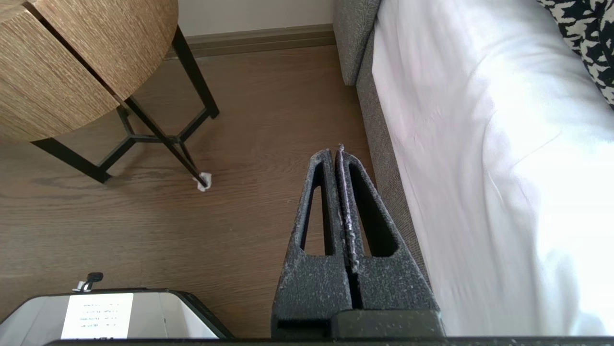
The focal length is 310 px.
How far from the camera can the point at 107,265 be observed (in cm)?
74.4

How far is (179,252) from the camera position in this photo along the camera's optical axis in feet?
2.50

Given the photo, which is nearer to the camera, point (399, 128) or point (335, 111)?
point (399, 128)

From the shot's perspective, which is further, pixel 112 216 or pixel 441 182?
pixel 112 216

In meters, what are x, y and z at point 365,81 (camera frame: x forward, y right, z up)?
(0.712, 0.132, 0.214)

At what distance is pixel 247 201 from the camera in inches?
32.19

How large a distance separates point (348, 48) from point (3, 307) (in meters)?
1.02

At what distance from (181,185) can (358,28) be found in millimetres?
588

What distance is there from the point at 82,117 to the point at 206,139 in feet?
1.64

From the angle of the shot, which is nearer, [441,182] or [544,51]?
[544,51]

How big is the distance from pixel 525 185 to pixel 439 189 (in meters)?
0.13

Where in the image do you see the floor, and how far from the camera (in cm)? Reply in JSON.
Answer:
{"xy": [239, 120], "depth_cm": 90.9}

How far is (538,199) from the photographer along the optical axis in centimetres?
25.9

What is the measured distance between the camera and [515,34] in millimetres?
298

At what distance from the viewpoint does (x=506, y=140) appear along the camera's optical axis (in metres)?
0.29

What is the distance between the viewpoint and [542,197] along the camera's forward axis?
0.843 feet

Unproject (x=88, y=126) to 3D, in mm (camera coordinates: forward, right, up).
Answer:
(869, -630, 137)

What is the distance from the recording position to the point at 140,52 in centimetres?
39.8
